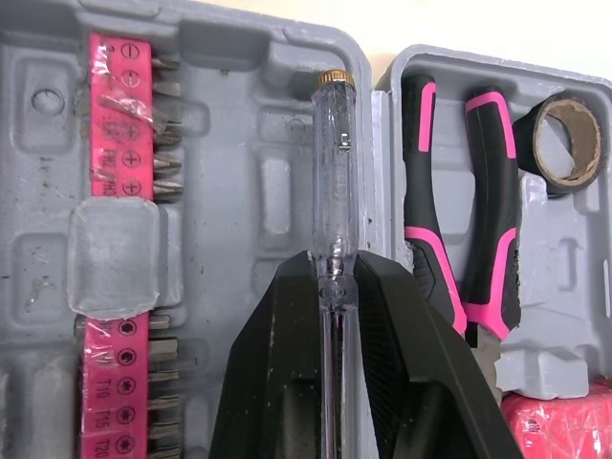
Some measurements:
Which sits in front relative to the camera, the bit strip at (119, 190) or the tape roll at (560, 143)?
the bit strip
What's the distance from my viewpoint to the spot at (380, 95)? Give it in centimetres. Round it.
13 cm
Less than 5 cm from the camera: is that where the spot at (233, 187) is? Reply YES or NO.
NO
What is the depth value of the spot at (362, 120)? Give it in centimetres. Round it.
12 cm
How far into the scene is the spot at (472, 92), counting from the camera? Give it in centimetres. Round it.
15 cm
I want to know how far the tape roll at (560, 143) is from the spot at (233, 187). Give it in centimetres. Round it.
15 cm
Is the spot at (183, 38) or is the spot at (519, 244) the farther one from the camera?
the spot at (519, 244)
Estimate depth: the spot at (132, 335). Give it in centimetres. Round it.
10 cm
